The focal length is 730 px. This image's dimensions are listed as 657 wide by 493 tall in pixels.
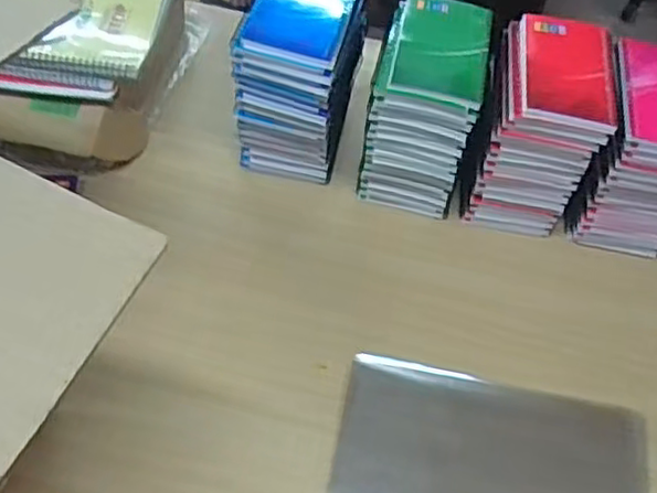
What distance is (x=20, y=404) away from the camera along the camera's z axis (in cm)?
31.4

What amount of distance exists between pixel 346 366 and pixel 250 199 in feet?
0.784

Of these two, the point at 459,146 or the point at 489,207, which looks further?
the point at 489,207

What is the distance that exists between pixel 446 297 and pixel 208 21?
47.3 centimetres

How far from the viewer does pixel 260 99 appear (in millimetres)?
697

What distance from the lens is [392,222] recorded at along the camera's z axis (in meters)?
0.802

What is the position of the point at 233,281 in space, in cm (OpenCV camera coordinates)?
(-8.9, 3.3, 69.3)

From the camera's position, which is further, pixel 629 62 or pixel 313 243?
pixel 313 243

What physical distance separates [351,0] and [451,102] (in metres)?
0.151

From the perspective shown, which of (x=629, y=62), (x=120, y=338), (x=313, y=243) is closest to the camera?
(x=120, y=338)

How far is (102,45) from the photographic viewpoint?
2.452 ft

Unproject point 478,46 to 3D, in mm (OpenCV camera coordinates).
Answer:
(137, -183, 661)

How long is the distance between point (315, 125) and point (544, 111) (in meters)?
0.213

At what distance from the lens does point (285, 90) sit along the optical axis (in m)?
0.676

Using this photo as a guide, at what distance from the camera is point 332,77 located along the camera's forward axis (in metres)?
0.652

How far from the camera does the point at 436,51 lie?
65.0 cm

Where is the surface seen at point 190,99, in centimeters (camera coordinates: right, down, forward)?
(-16.4, -17.5, 87.0)

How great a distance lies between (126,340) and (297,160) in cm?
25.5

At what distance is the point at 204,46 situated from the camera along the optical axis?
921mm

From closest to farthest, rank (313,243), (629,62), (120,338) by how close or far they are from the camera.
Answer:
(120,338) → (629,62) → (313,243)

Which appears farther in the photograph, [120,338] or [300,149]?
[300,149]

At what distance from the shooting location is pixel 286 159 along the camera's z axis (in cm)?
75.9

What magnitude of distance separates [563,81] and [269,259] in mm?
325
